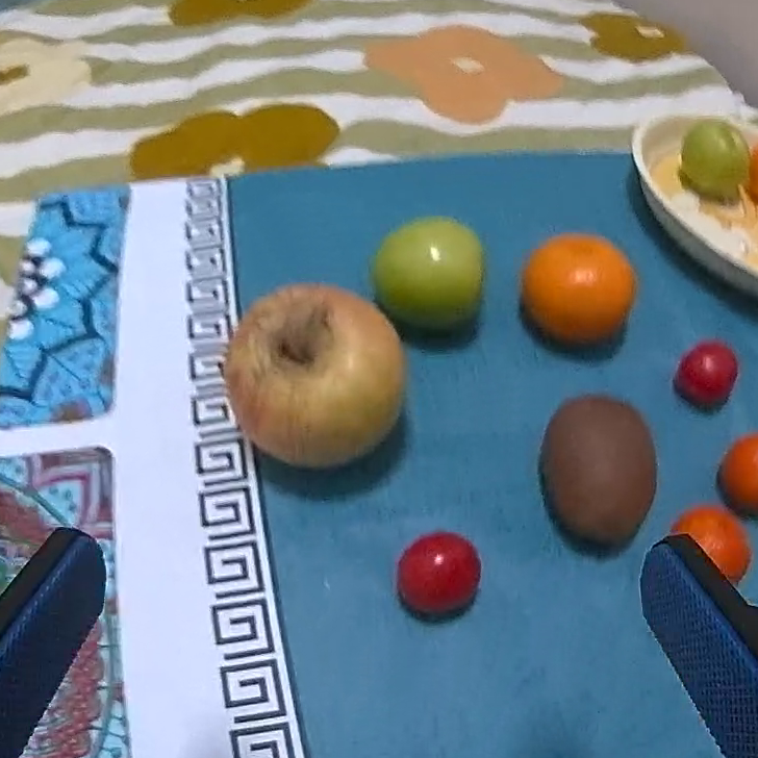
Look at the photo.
the red tomato-like fruit @ [440, 569]/the large orange @ [579, 281] closer to camera: the red tomato-like fruit
the green apple @ [429, 268] physical width: 2 in
distance camera to the green apple @ [429, 268]: 11 in
